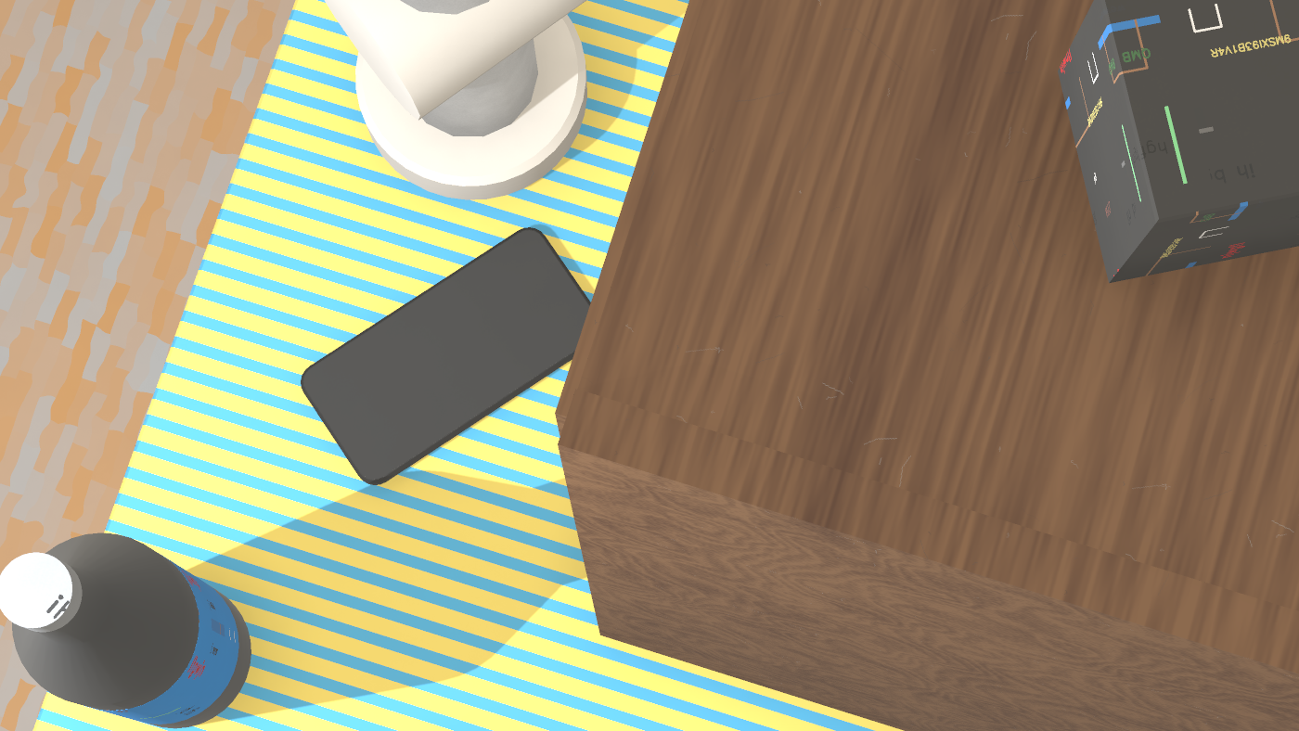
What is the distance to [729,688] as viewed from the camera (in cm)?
127.0

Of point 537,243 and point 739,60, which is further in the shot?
point 537,243

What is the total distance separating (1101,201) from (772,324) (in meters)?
0.10

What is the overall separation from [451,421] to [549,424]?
0.169ft

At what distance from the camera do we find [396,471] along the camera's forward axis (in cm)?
128.5

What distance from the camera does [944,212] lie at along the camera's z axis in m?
0.71

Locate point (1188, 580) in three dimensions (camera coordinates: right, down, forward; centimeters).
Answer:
(15.0, 6.0, 68.9)

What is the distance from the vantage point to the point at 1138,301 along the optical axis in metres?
0.70

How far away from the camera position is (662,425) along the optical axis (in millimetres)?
698

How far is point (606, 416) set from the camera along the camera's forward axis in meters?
0.70

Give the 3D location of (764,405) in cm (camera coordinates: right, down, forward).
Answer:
(3.2, 1.1, 69.9)

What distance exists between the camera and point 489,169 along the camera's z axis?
1.29m

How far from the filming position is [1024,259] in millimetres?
708

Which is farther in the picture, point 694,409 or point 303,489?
point 303,489

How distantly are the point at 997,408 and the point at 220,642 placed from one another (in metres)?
0.58

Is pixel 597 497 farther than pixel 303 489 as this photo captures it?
No

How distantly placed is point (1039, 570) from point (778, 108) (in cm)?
15.2
